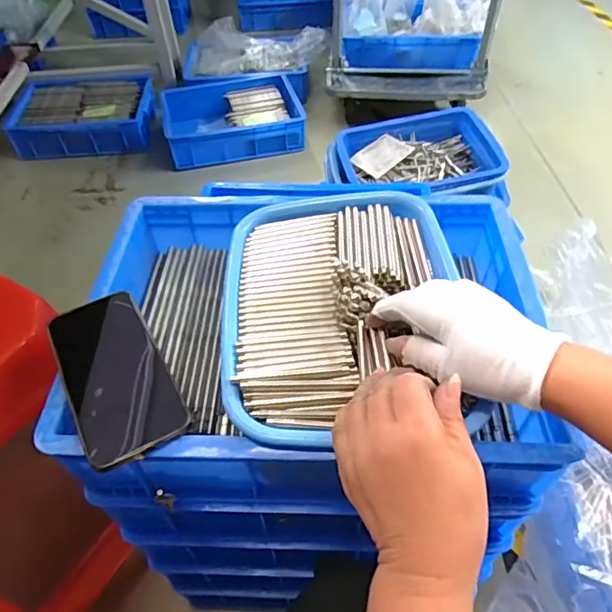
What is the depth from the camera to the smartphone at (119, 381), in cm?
42.1
